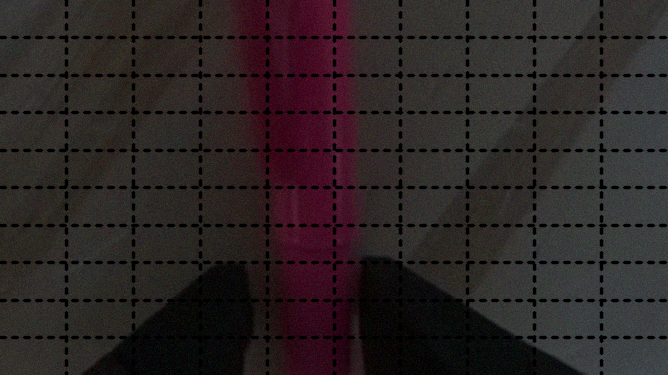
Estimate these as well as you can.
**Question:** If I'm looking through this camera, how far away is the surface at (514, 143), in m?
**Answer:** 0.097

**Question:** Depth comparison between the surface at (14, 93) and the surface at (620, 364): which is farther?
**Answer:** surface at (620, 364)

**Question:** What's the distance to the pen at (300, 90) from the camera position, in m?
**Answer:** 0.088

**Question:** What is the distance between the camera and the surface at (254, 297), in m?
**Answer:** 0.093

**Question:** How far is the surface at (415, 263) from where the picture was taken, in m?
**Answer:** 0.097

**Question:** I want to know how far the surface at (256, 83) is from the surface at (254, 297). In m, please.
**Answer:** 0.027

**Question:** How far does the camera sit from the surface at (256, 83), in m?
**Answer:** 0.088

